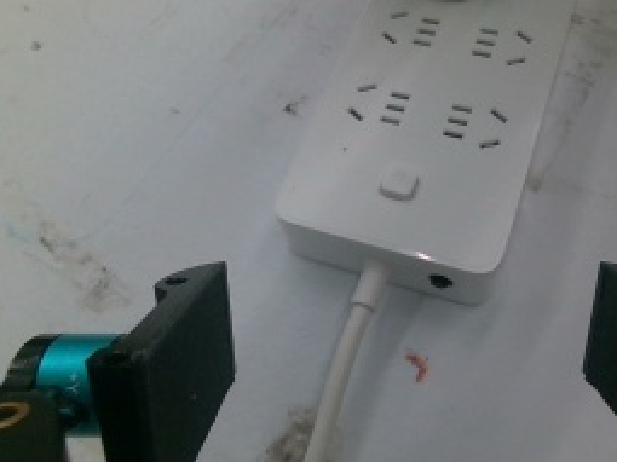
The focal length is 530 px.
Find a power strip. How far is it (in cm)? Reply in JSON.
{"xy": [402, 187], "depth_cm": 19.0}
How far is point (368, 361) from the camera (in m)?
0.200
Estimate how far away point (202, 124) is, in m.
0.252
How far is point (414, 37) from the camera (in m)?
0.220
